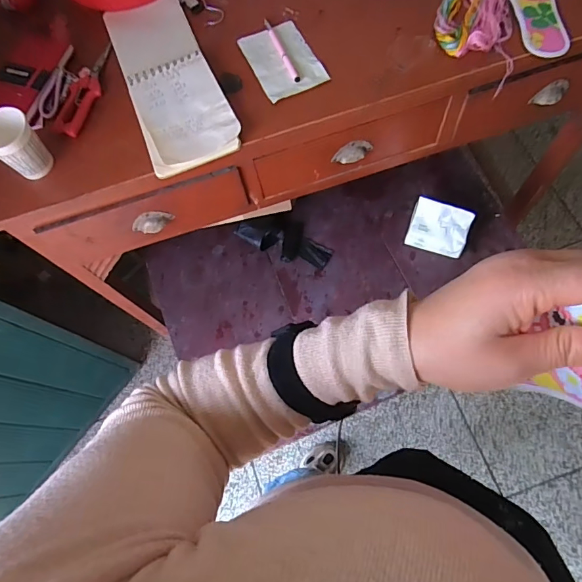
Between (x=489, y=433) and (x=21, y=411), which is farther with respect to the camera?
(x=489, y=433)

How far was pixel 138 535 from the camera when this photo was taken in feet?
0.60

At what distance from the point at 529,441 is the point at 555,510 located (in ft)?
0.59

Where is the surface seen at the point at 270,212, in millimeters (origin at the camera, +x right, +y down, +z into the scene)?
(-45, -178, 995)

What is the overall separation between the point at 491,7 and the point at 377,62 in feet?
0.66

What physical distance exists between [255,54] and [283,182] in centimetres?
21.7

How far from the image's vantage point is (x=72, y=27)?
0.78 meters

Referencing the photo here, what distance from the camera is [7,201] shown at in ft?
2.27

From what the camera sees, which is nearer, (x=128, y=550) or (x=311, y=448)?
(x=128, y=550)

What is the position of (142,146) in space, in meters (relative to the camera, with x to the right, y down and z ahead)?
(-0.227, -0.221, 0.670)

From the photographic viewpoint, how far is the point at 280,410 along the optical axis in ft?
0.98

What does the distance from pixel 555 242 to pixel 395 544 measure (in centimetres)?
148.9

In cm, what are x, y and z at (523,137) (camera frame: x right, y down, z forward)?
(84.3, -55.7, 159.1)

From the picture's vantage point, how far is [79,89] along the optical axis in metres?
0.72

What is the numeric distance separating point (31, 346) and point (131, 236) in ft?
1.20

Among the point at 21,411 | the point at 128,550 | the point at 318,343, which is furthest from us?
the point at 21,411

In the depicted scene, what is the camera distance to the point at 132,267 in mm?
1248

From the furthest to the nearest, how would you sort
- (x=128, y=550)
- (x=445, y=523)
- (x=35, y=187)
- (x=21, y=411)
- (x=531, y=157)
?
1. (x=531, y=157)
2. (x=21, y=411)
3. (x=35, y=187)
4. (x=445, y=523)
5. (x=128, y=550)

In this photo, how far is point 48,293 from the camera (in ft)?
4.34

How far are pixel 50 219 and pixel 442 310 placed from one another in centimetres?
67.9

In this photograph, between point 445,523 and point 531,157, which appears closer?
point 445,523

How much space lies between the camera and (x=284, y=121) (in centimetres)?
68.1

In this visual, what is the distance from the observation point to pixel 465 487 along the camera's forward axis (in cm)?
46.7
